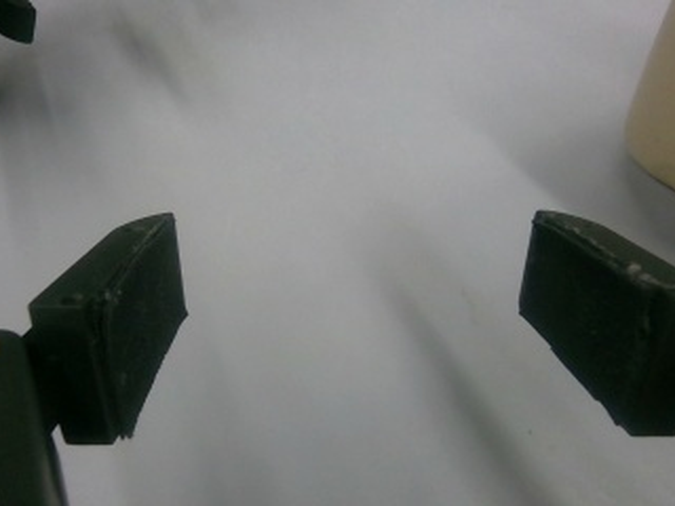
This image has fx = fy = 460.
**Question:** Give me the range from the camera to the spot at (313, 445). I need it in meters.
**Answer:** 0.158m.

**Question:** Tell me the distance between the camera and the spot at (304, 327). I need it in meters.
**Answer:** 0.181m.

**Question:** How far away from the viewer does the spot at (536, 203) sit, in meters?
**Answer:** 0.183m.

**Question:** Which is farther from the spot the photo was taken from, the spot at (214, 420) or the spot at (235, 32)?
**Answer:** The spot at (235, 32).

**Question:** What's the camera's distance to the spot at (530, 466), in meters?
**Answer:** 0.141m.

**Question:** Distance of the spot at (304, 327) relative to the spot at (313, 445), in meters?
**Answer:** 0.044m.

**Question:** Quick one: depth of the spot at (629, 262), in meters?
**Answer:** 0.078m.

